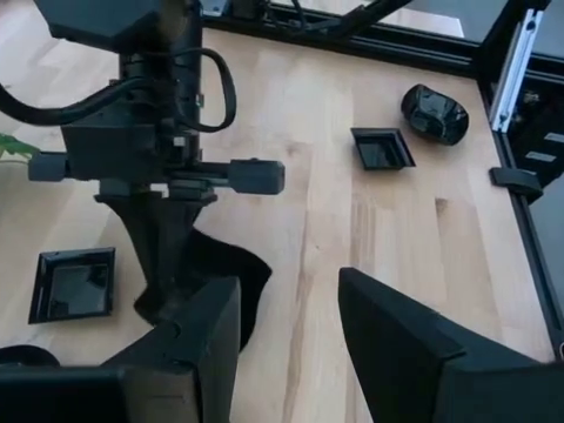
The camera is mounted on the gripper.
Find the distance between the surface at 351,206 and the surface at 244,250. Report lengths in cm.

13

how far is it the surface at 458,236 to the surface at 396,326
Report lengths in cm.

38

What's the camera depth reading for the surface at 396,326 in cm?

7

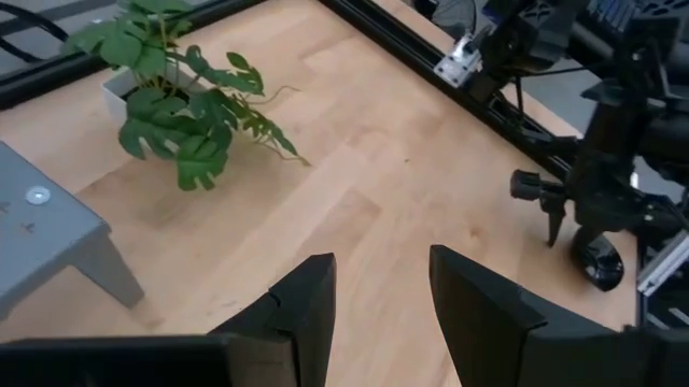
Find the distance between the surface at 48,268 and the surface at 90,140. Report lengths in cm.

24

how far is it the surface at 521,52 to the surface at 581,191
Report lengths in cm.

21

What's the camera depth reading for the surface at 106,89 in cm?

30

